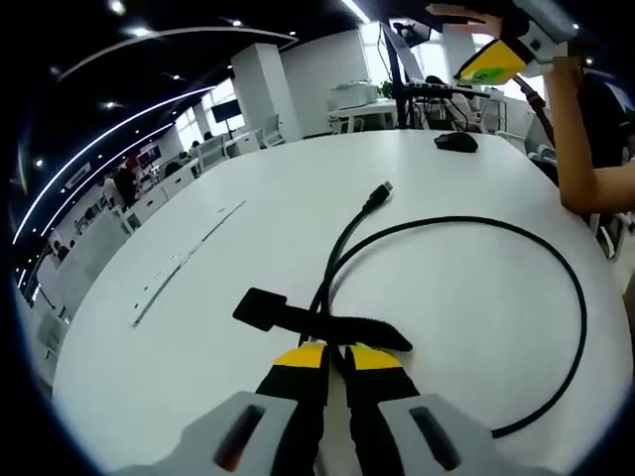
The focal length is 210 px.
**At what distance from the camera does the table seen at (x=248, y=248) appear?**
approx. 23.8 cm

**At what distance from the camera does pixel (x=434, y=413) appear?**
approx. 4.5 cm

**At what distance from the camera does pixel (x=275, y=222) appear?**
approx. 27.0 cm

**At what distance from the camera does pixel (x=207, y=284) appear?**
approx. 20.4 cm

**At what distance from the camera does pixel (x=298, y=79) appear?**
approx. 352.2 cm

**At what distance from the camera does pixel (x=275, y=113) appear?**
approx. 319.8 cm

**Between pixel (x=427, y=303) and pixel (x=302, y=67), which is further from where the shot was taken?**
pixel (x=302, y=67)

